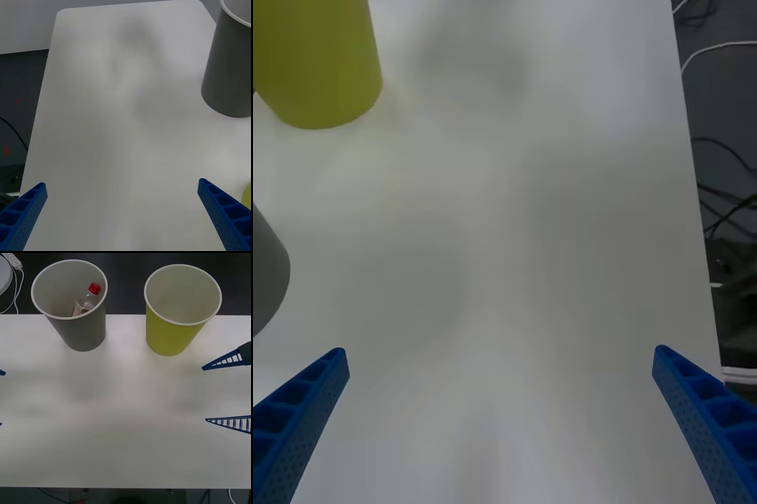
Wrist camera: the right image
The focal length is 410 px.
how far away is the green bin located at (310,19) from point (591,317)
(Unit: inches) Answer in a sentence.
In the real scene, point (591,317) and the green bin located at (310,19) are separated by 16.4 in, point to point.
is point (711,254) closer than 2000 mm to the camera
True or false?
true
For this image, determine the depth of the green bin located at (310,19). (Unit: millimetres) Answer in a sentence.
The green bin located at (310,19) has a depth from the camera of 411 mm.
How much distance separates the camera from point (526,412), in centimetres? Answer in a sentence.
The range from the camera to point (526,412) is 37.0 cm.
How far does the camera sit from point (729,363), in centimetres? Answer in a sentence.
The camera is separated from point (729,363) by 75.0 cm.
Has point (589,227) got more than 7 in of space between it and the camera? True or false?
true
